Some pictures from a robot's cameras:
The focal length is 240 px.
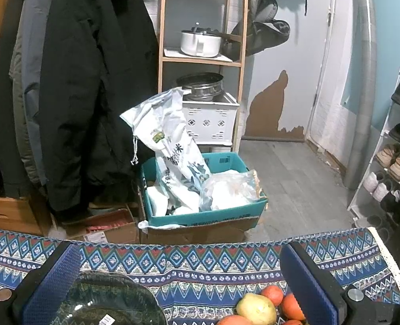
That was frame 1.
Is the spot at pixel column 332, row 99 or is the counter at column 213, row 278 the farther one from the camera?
The spot at pixel column 332, row 99

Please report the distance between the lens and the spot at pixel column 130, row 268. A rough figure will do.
Around 0.45m

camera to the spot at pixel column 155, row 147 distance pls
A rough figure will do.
Around 0.62m

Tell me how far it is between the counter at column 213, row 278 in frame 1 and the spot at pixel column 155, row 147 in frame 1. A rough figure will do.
Around 0.35m

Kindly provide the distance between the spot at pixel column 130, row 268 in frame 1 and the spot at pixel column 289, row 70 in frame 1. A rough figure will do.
Around 1.72m

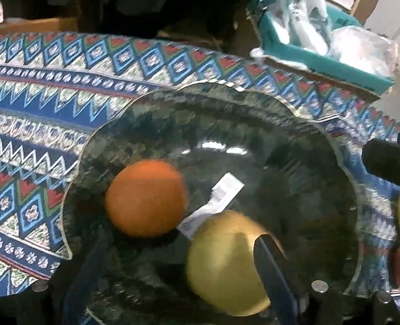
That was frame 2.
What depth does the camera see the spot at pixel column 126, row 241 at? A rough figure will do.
Around 0.20m

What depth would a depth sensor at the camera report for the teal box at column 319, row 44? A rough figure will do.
Around 0.44m

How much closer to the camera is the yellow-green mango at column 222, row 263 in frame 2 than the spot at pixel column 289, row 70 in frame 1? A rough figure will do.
1.52m

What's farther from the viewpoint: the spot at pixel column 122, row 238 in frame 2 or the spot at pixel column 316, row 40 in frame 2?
The spot at pixel column 316, row 40 in frame 2

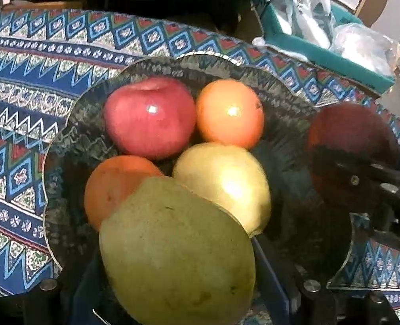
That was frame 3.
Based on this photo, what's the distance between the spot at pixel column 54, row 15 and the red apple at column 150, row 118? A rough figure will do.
Around 0.27m

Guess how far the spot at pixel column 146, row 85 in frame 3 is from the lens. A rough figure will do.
Around 0.18m

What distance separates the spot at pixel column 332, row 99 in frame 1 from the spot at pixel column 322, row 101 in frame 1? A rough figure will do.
Around 0.10m

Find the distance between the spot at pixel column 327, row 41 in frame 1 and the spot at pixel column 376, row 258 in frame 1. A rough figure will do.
Around 1.68m

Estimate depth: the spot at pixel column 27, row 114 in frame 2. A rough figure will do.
Around 0.23m

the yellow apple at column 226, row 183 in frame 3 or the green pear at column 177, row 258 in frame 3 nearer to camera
The green pear

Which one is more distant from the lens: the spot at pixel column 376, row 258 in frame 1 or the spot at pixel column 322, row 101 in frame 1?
The spot at pixel column 322, row 101 in frame 1

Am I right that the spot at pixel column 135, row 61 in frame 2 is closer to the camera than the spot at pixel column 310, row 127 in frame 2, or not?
No

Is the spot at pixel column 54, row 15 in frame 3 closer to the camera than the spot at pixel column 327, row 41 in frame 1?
Yes

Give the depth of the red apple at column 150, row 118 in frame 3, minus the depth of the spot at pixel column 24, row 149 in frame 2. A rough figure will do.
-0.05m

